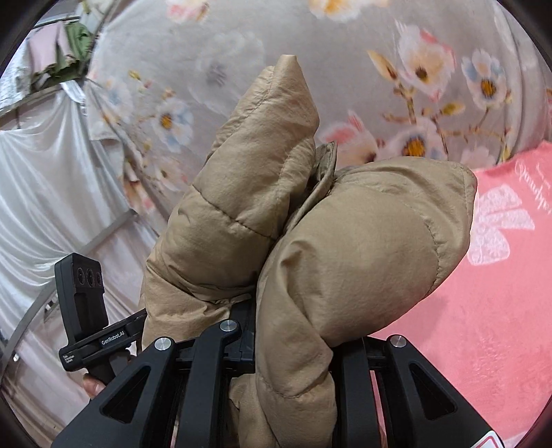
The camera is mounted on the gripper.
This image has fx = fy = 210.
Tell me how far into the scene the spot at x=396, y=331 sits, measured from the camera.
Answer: approx. 294 mm
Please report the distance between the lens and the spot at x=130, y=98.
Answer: approx. 458 mm
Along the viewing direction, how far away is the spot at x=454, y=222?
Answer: approx. 66 mm
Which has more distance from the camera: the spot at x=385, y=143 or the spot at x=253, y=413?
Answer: the spot at x=385, y=143
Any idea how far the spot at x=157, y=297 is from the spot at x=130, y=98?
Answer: approx. 702 mm
